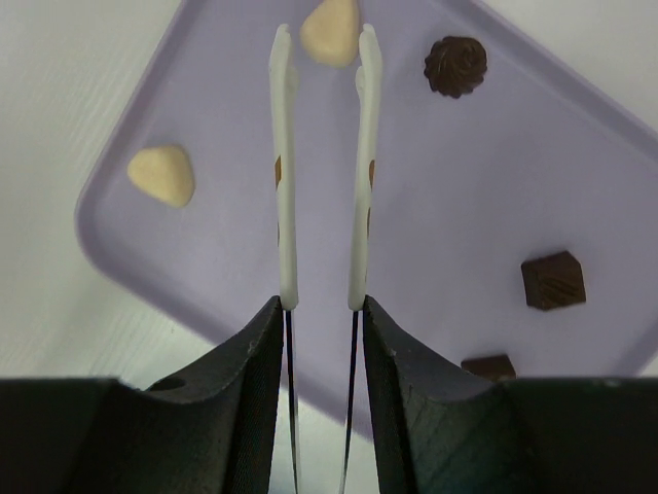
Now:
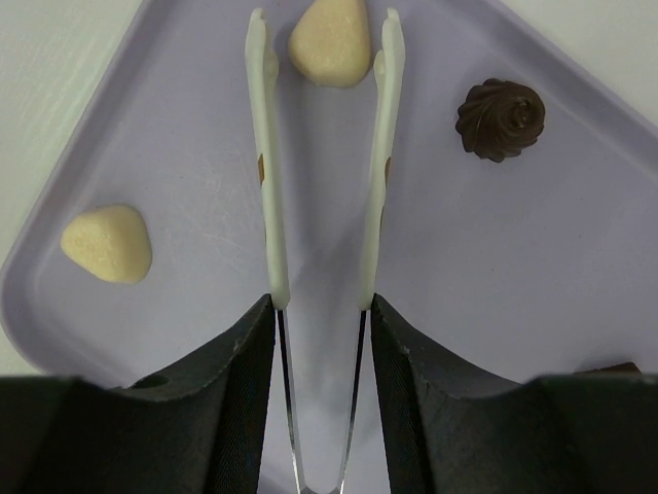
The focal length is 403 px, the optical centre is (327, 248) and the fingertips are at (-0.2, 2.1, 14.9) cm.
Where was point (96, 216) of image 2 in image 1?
[153, 152]
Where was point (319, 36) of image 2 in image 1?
[321, 28]
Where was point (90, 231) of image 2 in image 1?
[149, 163]
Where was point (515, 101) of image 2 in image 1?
[464, 48]
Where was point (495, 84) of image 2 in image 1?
[449, 39]
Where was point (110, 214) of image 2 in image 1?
[164, 152]
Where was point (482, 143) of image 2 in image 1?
[443, 83]
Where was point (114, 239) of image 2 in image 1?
[167, 171]
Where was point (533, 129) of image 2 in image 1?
[478, 66]
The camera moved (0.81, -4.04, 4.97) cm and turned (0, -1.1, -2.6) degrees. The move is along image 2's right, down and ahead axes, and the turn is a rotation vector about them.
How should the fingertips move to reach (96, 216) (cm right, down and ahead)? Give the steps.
In image 1: (153, 152)
Lens distortion: small
With the camera's turn undone = (153, 152) rotated by (0, 1.1, 2.6) degrees = (167, 145)
Parallax in x = 167 - 96 = 71 px
Pixels from centre = 167 - 327 = -160 px
Depth = (focal length · move right - pixels from centre · move ahead) / parallax = (403 · 0.81 - (-160) · 4.97) / 71 = (326.43 - (-795.2)) / 71 = 1121.63 / 71 = 15.8 cm
Right of the camera ≈ -9.2 cm
Down from the camera ≈ -1.2 cm
Offset = (right, down, depth) - fingertips = (-9.2, -1.2, 15.8) - (-0.2, 2.1, 14.9) = (-9.0, -3.3, 0.9) cm
Would the fingertips close on that exact spot? no
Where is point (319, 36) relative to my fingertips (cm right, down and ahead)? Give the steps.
In image 1: (321, 28)
Lens distortion: small
With the camera's turn undone = (321, 28) rotated by (0, 1.1, 2.6) degrees = (339, 28)
Parallax in x = 339 - 319 = 20 px
Pixels from centre = 339 - 327 = 12 px
Depth = (focal length · move right - pixels from centre · move ahead) / parallax = (403 · 0.81 - 12 · 4.97) / 20 = (326.43 - 59.64) / 20 = 266.79 / 20 = 13.3 cm
Right of the camera = (x - centre x) · depth / focal length = (319 - 327) · 13.3 / 403 = -0.3 cm
Down from the camera = (y - centre y) · depth / focal length = (36 - 248) · 13.3 / 403 = -7.0 cm
Offset = (right, down, depth) - fingertips = (-0.3, -7.0, 13.3) - (-0.2, 2.1, 14.9) = (-0.1, -9.1, -1.6) cm
Would the fingertips close on that exact spot? no
